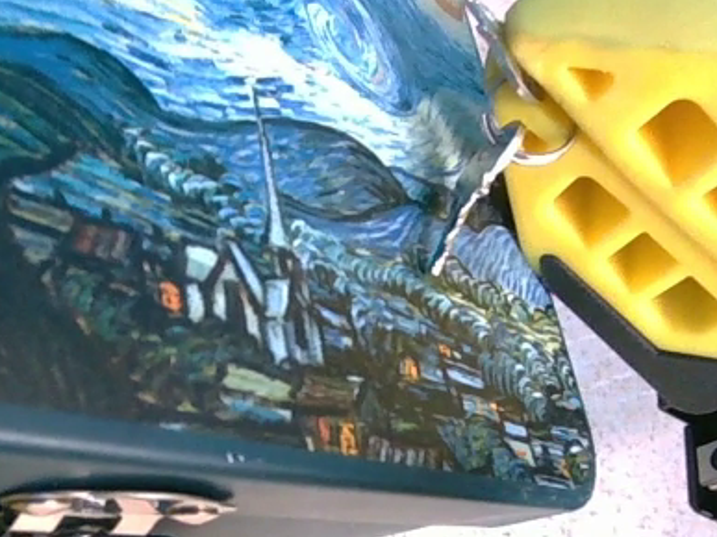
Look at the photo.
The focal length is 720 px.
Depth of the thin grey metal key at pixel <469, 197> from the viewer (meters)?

I'd estimate 0.108 m.

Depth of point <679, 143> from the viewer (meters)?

I'd estimate 0.110 m.

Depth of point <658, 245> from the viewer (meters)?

I'd estimate 0.121 m.

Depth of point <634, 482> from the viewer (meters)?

I'd estimate 0.347 m.

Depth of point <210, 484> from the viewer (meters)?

I'd estimate 0.060 m.

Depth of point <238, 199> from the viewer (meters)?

I'd estimate 0.073 m.

